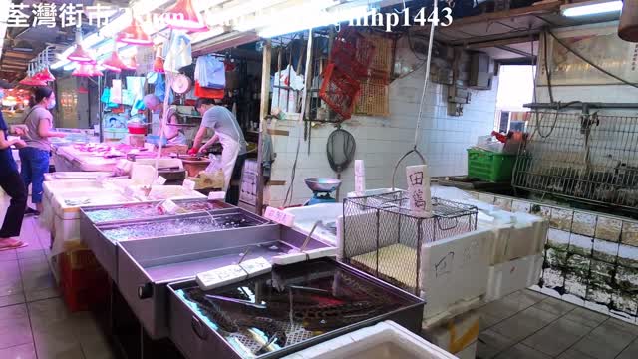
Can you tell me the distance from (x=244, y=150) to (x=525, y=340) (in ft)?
14.1

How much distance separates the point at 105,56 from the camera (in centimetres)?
667

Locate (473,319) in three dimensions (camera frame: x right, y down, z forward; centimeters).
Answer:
(81, 73, 216)

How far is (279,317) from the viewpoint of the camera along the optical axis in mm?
1435

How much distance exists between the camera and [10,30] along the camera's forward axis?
6.55 metres

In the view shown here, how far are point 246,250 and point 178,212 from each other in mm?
788

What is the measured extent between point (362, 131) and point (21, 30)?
19.1 ft

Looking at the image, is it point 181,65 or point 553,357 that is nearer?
point 553,357

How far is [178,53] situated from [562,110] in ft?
13.7

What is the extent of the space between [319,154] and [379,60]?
1490 millimetres

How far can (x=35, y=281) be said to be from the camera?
3.75 meters

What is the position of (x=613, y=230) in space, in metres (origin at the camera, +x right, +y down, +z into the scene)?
(2.60, 0.45, 3.65)

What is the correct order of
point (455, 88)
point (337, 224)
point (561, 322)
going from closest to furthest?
1. point (337, 224)
2. point (561, 322)
3. point (455, 88)

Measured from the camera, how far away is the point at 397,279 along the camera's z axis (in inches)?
73.0

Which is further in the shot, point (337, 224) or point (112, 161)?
point (112, 161)

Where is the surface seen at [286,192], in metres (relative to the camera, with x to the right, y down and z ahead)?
(-0.41, 0.17, 5.18)

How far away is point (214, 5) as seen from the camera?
3.62 metres

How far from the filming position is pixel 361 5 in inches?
118

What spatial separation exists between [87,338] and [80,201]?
0.96 m

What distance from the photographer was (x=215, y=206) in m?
3.02

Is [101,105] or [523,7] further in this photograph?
[101,105]

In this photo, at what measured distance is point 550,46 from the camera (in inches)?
190

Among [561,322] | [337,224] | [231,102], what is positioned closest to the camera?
[337,224]
